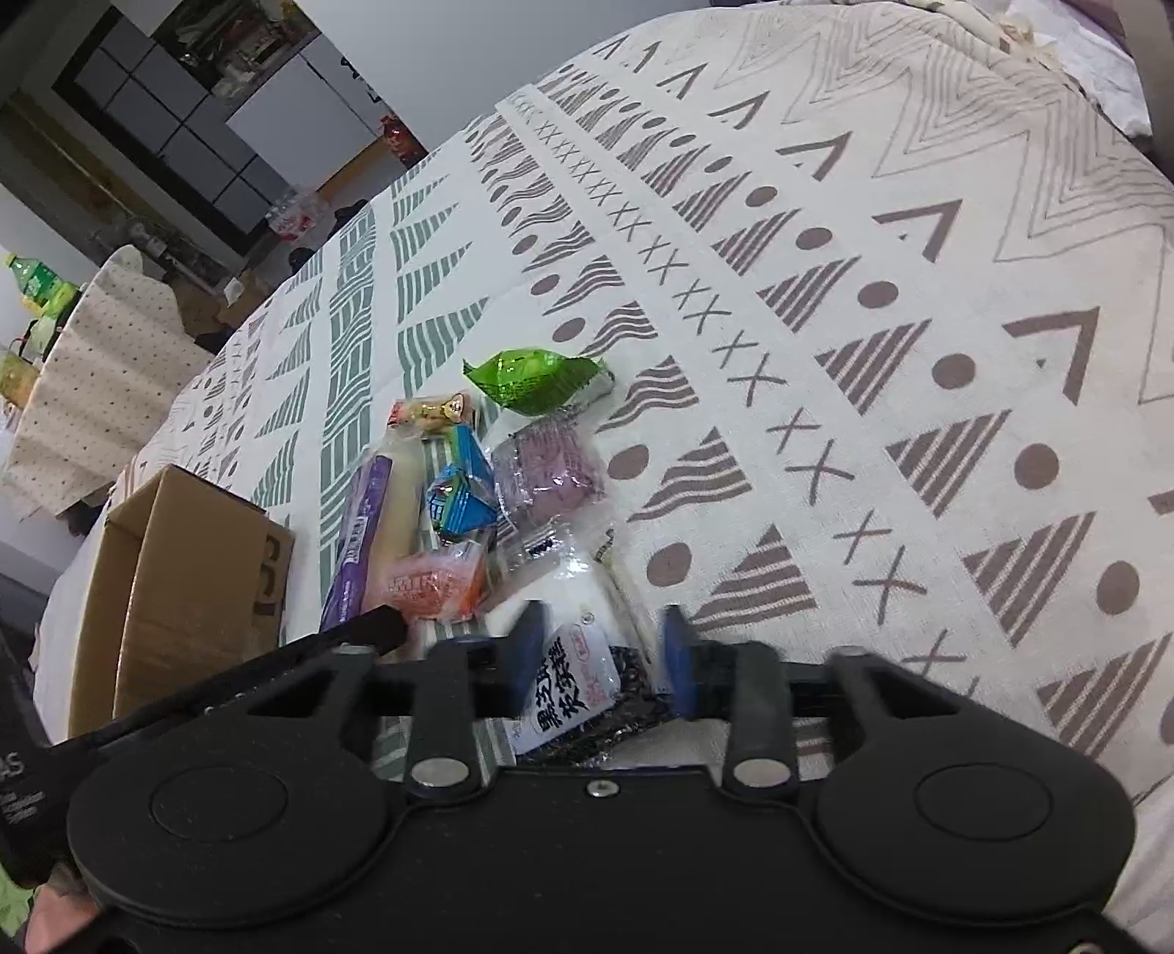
Would you need to subtract from the box at (185, 597)'s x-coordinate to reach the centre's x? No
Is the claim 'the box at (185, 597) is not on the right side of the photo' correct? Yes
